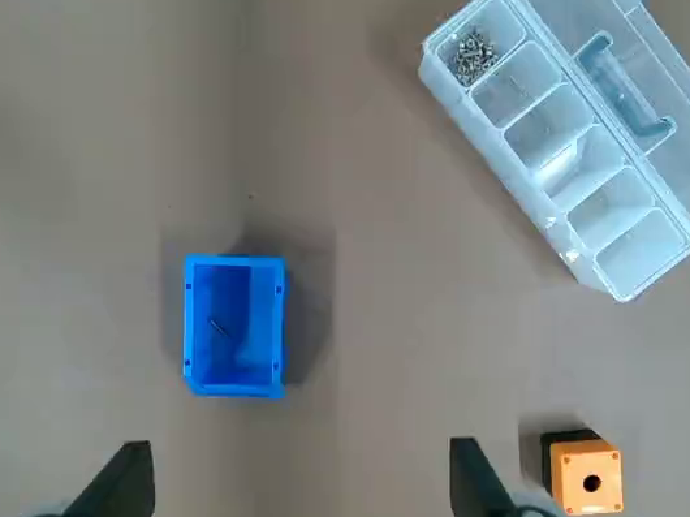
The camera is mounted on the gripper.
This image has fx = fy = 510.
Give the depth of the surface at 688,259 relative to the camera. 642 mm
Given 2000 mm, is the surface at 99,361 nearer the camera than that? yep
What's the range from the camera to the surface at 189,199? 634 mm
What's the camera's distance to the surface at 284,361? 644 mm
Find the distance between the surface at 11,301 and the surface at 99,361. 139 mm
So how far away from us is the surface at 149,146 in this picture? 629 mm
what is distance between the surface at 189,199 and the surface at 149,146 84 mm
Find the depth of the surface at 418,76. 624 mm
